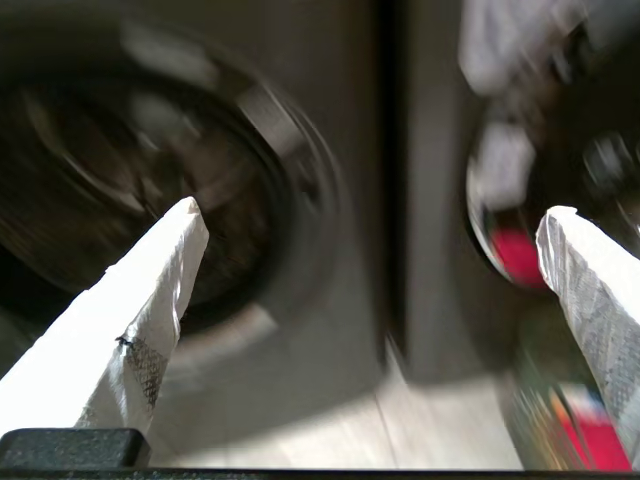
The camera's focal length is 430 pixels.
- Need to know how much deeper the spot at (552, 199) is than the spot at (378, 101).
- Approximately 9.7cm.
- quick q: the spot at (261, 89) farther from cam than the spot at (269, 166)? Answer yes or no.
- No.
- Depth order question: does the spot at (407, 379) come after the spot at (467, 108) going away from the camera? Answer yes or no.
- Yes.
